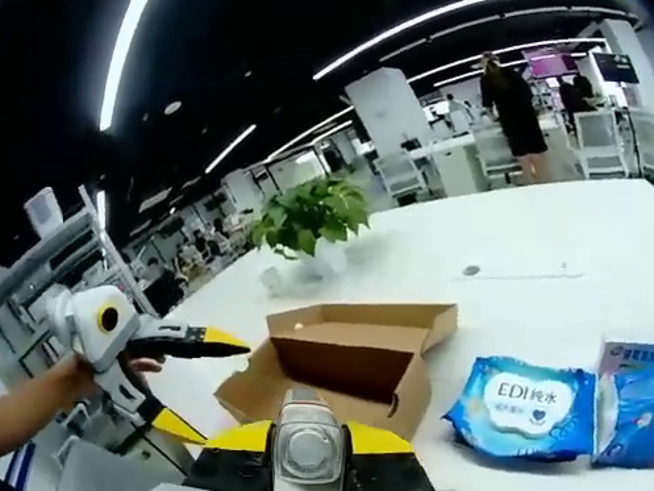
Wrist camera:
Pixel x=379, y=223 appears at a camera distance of 1.16 meters.
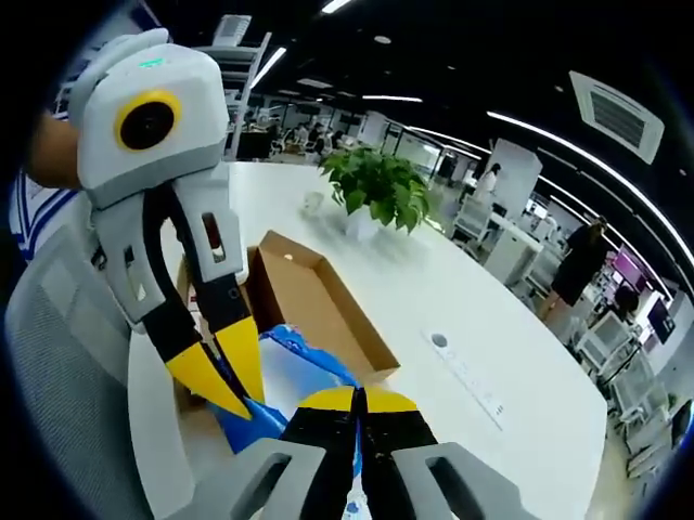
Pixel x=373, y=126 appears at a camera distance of 5.44 meters.
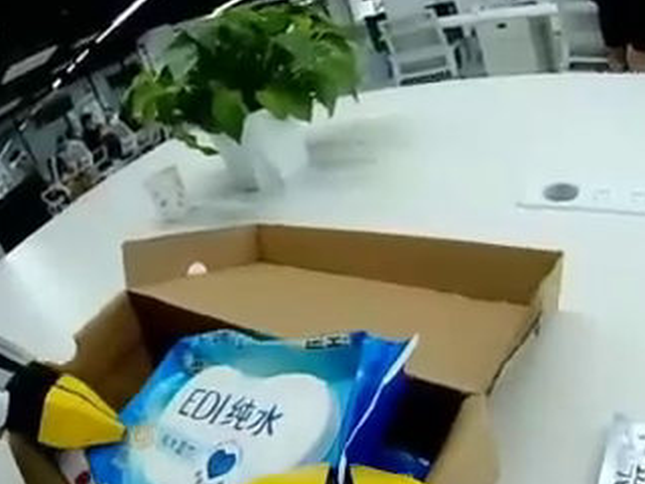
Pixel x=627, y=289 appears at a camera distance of 0.26 meters.
